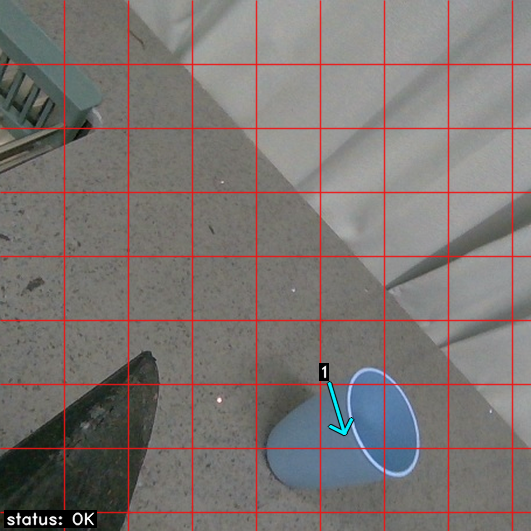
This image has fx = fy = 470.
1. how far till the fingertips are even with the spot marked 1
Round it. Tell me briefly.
Estimated 14 cm.
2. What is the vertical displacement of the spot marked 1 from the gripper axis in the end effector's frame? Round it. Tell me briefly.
Roughly 17 cm down.
